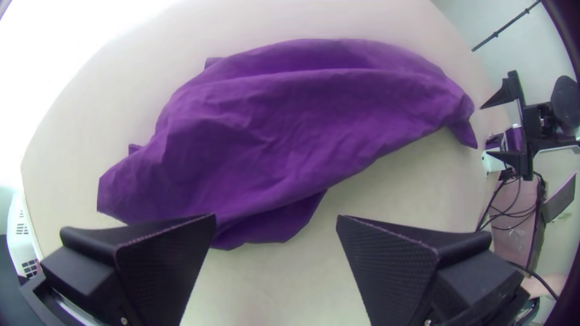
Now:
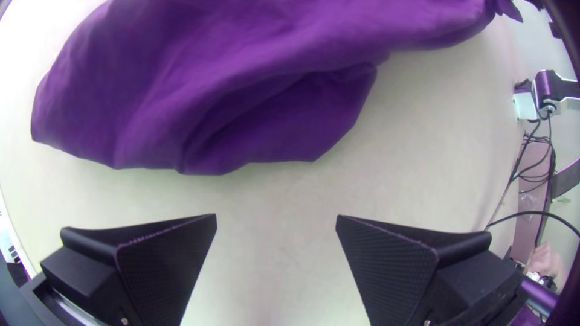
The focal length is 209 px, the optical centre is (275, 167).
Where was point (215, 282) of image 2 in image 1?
[223, 310]
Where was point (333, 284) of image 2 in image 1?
[301, 316]
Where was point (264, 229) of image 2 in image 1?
[254, 279]
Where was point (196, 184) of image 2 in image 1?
[214, 252]
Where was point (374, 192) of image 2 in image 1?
[326, 259]
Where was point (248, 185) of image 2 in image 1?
[245, 254]
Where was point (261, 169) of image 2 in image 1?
[252, 246]
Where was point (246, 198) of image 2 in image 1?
[244, 262]
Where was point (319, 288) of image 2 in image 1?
[291, 319]
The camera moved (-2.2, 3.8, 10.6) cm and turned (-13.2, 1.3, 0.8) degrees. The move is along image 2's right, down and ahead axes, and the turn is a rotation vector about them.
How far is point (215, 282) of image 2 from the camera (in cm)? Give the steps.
Match in image 1: (223, 310)
Lens distortion: too large to triangulate
Depth ≈ 15.7 cm
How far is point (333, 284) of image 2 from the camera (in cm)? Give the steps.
Match in image 1: (301, 316)
Lens distortion: too large to triangulate
Depth ≈ 16.7 cm
